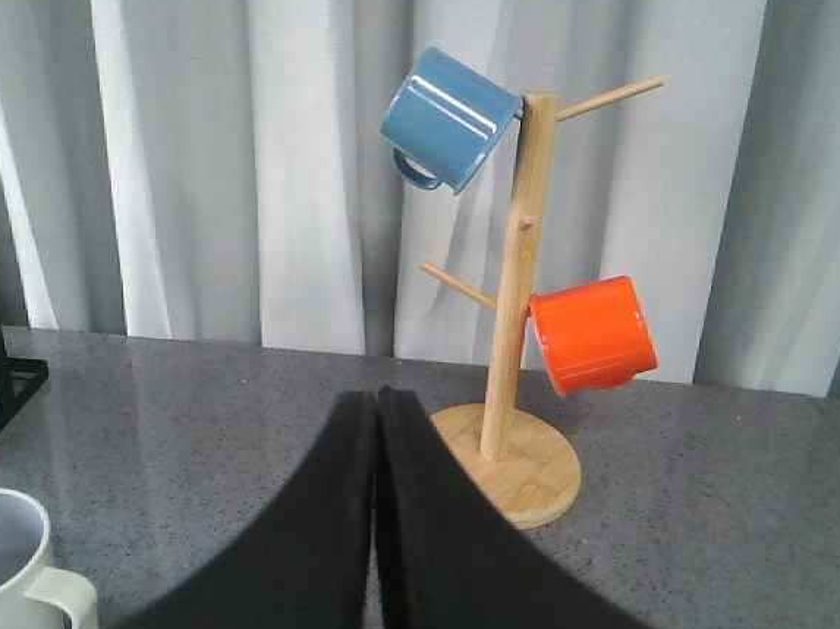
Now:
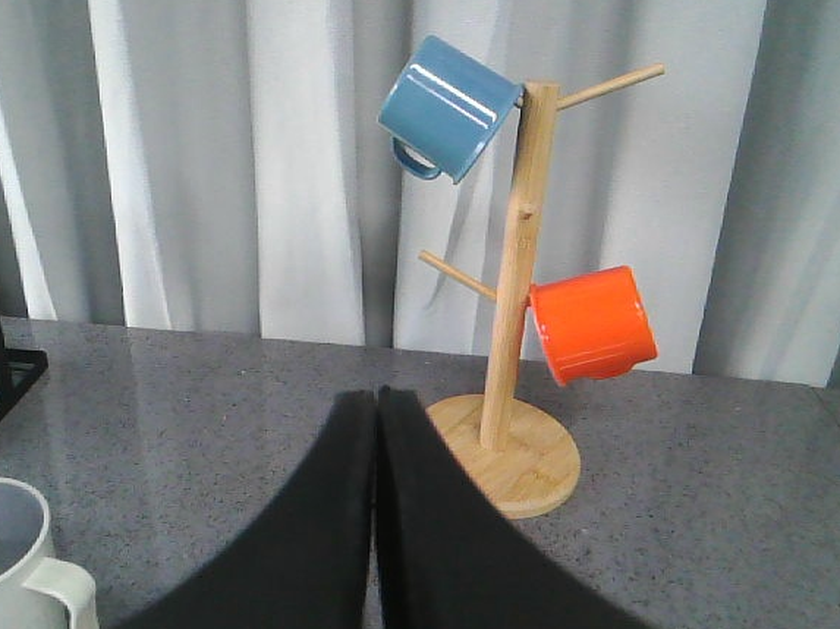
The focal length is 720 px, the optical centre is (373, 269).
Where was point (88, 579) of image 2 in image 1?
[89, 589]
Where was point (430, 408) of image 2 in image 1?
[431, 416]
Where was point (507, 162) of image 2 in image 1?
[508, 173]
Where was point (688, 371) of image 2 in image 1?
[689, 381]
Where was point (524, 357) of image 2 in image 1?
[524, 366]
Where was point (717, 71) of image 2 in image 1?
[717, 82]
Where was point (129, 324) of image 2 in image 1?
[130, 333]
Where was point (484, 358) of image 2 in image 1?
[485, 368]
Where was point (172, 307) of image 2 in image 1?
[172, 315]
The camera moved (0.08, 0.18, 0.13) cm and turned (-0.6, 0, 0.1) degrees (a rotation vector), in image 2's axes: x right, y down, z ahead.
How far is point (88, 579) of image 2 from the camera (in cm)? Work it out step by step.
In image 1: (89, 589)
Lens distortion: small
With the camera's turn undone = (89, 589) rotated by (0.6, 0, -0.1) degrees = (91, 581)
Parallax in x = 91 - 88 = 3 px, too small to triangulate
Depth by eye ~ 35.4 cm
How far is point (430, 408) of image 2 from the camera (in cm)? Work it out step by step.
In image 1: (431, 416)
Lens distortion: small
With the camera's turn undone = (431, 416) rotated by (0.6, 0, -0.1) degrees = (431, 408)
Parallax in x = 431 - 430 = 1 px, too small to triangulate
Depth by eye ~ 59.9 cm
